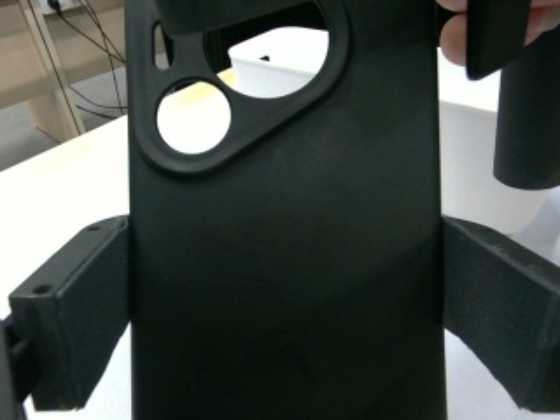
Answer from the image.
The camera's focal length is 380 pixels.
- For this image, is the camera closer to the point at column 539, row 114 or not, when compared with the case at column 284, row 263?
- No.
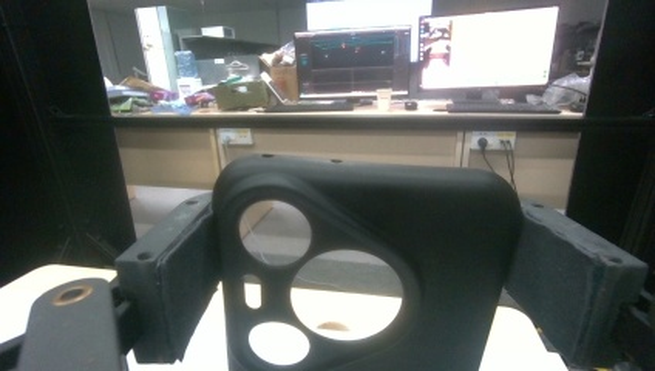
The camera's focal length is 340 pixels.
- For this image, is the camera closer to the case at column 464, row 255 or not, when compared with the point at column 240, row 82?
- Yes.
